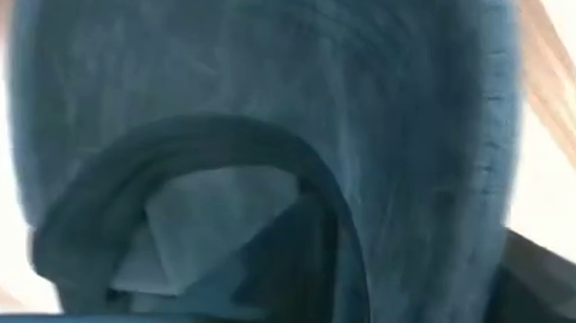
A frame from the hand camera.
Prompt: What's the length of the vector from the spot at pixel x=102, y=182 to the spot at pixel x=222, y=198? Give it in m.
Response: 0.040 metres.

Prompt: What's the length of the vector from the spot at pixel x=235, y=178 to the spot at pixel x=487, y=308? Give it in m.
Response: 0.098 metres.

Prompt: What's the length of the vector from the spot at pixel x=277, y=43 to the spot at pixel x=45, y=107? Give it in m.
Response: 0.082 metres.

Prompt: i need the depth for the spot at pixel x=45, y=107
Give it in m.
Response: 0.158 metres.

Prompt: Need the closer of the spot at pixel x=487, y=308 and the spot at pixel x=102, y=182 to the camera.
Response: The spot at pixel x=487, y=308.

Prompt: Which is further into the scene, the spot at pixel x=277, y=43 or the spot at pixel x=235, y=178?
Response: The spot at pixel x=235, y=178.

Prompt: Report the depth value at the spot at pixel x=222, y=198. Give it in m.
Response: 0.157 metres.

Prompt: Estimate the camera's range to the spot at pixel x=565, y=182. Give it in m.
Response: 0.141 metres.

